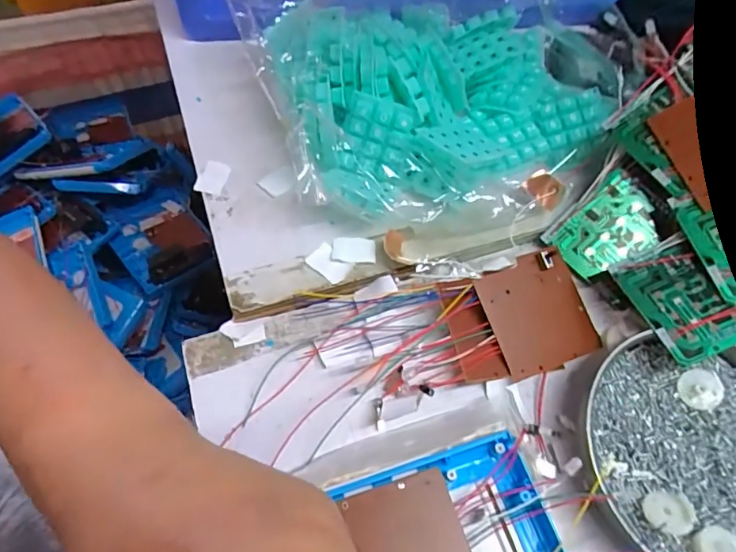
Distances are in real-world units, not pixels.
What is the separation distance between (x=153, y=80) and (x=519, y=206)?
0.89 meters

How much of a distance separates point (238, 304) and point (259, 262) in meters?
0.03

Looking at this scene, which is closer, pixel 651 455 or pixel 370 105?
pixel 651 455

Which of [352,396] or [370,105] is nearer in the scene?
[352,396]

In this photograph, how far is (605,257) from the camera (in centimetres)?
35.3

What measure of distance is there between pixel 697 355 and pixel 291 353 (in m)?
0.24

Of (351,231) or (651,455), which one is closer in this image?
(651,455)

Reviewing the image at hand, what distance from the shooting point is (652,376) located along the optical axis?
311mm

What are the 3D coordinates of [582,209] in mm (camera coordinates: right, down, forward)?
(150, -46, 359)

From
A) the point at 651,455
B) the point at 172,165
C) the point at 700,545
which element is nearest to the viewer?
the point at 700,545

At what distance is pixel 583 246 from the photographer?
0.36 meters

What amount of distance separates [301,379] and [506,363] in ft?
0.41

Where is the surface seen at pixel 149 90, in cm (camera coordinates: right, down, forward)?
(-43.4, -37.0, 102.1)

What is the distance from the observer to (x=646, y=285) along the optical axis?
1.032 feet

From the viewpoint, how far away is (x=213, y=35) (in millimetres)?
467

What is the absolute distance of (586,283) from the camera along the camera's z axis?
13.92 inches

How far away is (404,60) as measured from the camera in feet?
1.22

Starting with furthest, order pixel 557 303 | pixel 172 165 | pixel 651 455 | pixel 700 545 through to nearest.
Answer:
pixel 172 165, pixel 557 303, pixel 651 455, pixel 700 545

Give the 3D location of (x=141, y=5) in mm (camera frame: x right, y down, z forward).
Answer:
(-388, -464, 877)

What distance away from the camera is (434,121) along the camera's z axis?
0.38 meters

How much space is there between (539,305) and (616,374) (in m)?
0.06

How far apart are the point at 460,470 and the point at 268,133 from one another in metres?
0.28

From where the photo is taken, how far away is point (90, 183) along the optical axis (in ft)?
2.52
